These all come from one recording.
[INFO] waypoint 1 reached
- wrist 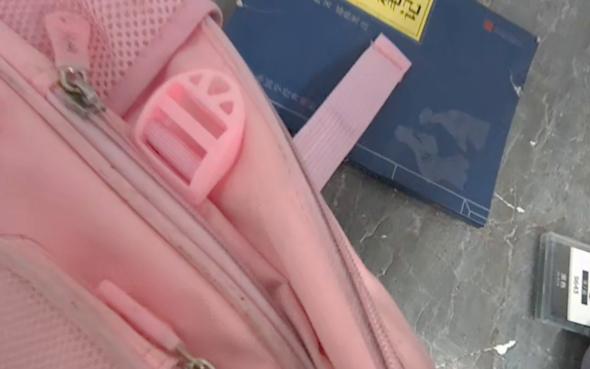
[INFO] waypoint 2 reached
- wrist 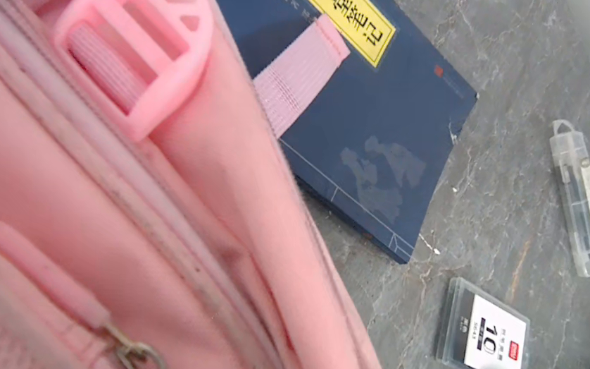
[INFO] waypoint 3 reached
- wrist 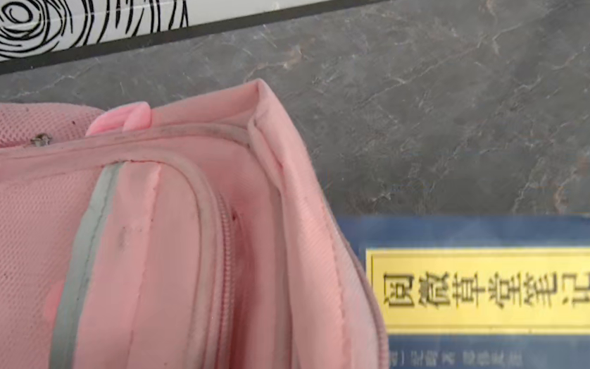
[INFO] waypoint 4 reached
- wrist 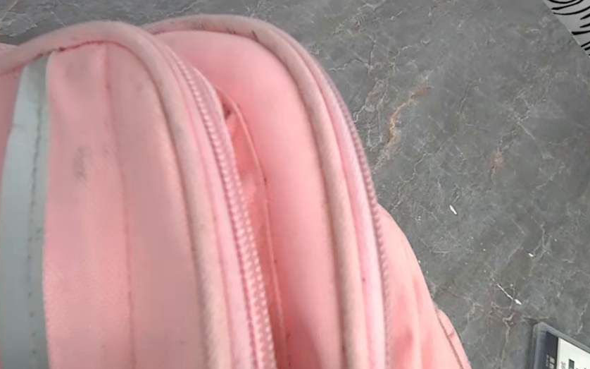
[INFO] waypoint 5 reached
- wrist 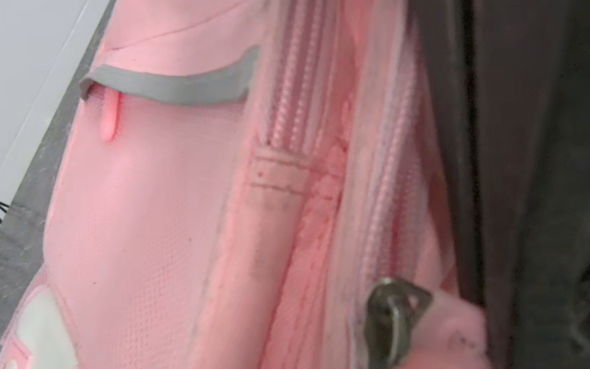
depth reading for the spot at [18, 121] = 0.59 m
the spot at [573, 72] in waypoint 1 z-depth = 0.34 m
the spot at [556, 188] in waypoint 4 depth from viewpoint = 0.44 m
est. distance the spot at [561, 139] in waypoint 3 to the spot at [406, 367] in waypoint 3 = 0.40 m
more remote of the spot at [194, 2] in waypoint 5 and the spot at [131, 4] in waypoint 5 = the spot at [131, 4] in waypoint 5
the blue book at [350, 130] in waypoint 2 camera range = 0.28 m
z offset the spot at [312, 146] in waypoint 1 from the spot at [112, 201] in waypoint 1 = 0.09 m
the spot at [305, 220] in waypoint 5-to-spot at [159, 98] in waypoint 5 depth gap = 0.08 m
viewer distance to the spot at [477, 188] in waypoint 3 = 0.41 m
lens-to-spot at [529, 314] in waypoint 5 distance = 0.06 m
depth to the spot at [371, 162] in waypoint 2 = 0.28 m
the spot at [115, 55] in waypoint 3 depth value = 0.46 m
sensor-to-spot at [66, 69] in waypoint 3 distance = 0.45 m
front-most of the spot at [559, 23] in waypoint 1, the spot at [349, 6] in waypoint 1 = the spot at [349, 6] in waypoint 1
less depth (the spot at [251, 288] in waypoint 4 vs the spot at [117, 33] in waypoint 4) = the spot at [251, 288] in waypoint 4
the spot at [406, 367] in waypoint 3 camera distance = 0.15 m
